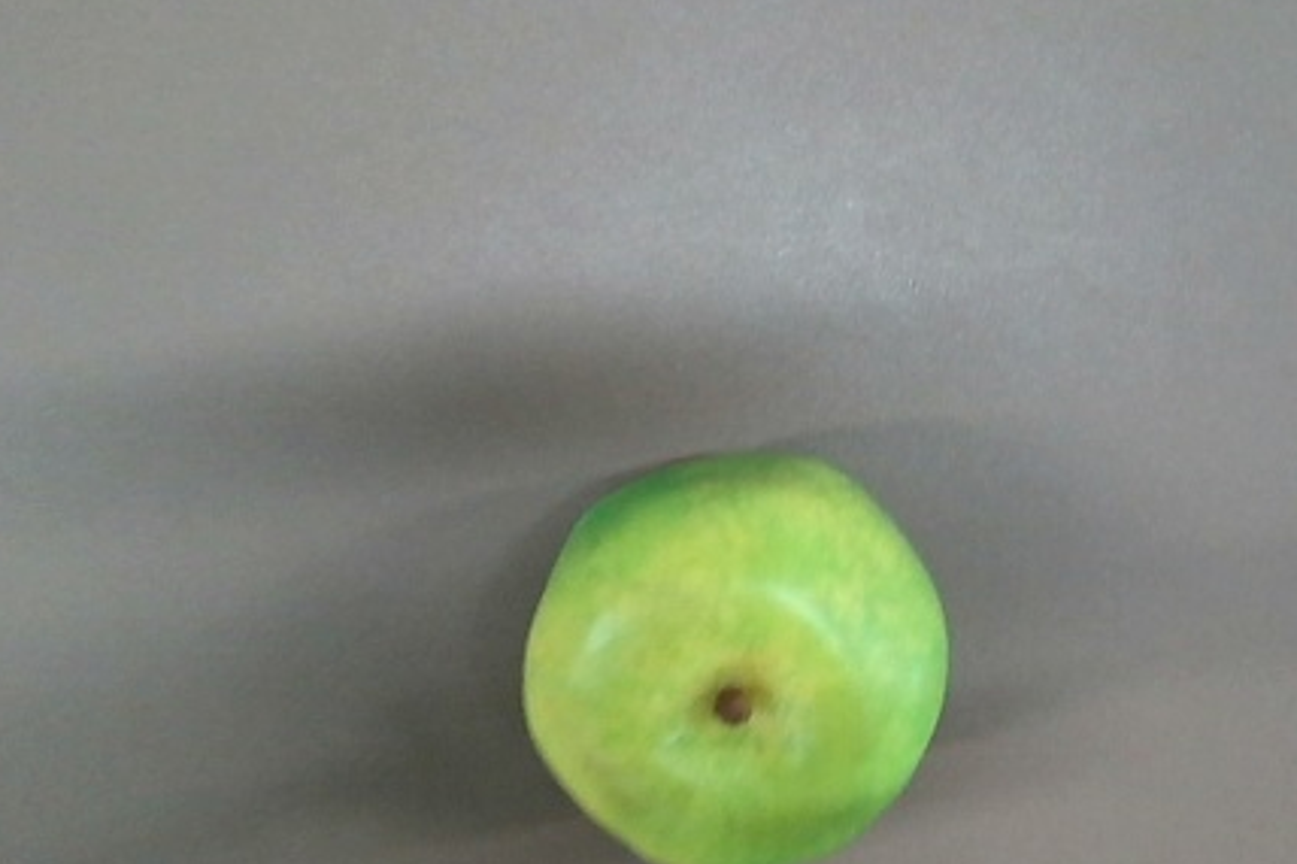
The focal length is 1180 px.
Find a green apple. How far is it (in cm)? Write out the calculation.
Location: (737, 647)
Edges: (586, 810), (884, 512)
Apparent span = √((884 - 586)² + (810 - 512)²) = 421 px
Real span ≈ 7.9 cm
Depth = focal length · real span / apparent span = 1180 · 7.9 / 421 = 22.1 cm
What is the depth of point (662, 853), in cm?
22.0
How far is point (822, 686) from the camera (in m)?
0.209
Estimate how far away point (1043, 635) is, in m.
0.279
